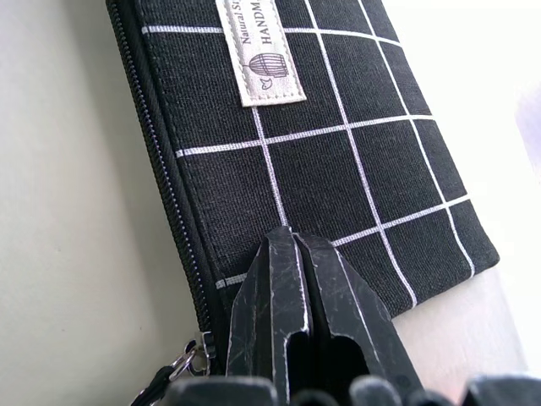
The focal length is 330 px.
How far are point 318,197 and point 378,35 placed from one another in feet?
0.30

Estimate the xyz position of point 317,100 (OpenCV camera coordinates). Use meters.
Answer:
(0.018, -0.038, 0.122)

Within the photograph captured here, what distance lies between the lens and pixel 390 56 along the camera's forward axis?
0.492ft

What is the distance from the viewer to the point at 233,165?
100 millimetres

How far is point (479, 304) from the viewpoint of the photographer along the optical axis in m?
0.16

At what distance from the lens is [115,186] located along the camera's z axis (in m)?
0.10

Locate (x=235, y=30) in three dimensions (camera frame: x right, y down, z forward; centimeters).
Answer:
(-1.1, -5.8, 11.2)

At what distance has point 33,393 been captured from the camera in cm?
8.1

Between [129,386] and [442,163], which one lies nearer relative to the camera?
[129,386]

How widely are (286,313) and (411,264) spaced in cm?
8.0

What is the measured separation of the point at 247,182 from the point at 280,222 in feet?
0.05

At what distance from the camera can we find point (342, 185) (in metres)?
0.12

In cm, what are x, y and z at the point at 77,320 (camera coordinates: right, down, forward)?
(-5.2, 3.2, 9.0)

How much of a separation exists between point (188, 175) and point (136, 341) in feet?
0.16

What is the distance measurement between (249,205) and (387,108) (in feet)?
0.26

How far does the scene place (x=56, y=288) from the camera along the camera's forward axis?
9.0cm

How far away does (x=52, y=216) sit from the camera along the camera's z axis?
0.10 m

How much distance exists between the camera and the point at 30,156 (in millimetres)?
97

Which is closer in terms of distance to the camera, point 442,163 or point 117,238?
point 117,238

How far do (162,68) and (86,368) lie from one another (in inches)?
3.37

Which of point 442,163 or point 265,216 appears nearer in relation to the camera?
point 265,216
